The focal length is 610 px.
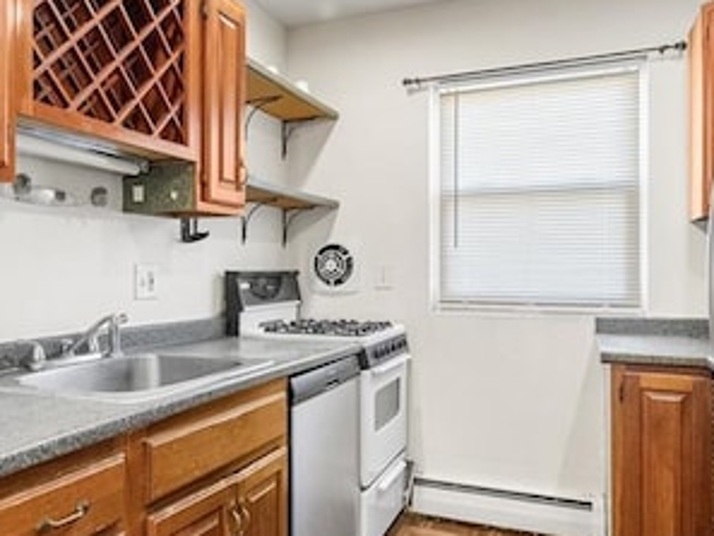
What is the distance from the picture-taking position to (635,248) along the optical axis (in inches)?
114

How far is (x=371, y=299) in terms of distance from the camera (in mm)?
3228

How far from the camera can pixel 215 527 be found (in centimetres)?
149

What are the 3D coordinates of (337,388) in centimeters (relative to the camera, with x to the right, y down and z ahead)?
(-8, 44, 220)

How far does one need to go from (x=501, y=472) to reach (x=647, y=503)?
82cm

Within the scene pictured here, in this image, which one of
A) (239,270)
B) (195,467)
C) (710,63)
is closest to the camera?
(195,467)

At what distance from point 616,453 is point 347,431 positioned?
39.1 inches

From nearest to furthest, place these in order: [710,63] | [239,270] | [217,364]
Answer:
[217,364], [710,63], [239,270]

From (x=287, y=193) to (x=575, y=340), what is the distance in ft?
4.89

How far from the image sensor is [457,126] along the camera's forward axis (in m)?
3.14

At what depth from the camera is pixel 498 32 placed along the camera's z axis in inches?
119

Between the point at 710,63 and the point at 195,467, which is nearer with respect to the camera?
the point at 195,467

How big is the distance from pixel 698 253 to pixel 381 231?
1.42 meters

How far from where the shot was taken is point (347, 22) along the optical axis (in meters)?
3.26

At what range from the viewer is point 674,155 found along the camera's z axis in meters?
2.80

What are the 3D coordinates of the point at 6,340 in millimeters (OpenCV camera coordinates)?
(-1000, 205, 1651)

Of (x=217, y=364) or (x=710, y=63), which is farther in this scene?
(x=710, y=63)

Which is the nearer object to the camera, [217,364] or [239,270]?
[217,364]

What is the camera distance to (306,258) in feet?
11.0

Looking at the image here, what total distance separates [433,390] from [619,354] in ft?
3.40

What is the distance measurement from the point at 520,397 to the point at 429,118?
144cm

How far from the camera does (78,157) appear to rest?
1854mm

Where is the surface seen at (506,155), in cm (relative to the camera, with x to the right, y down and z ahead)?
(72, -55, 308)
